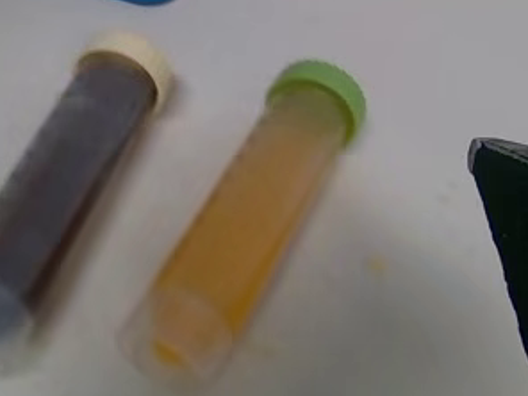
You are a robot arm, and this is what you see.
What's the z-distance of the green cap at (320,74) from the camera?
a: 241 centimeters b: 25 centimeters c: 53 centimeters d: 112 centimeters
b
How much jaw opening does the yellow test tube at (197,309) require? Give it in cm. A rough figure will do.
3 centimeters
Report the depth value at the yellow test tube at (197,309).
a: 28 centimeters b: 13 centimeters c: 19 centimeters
c
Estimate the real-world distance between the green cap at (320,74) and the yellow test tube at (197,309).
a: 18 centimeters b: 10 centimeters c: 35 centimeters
b
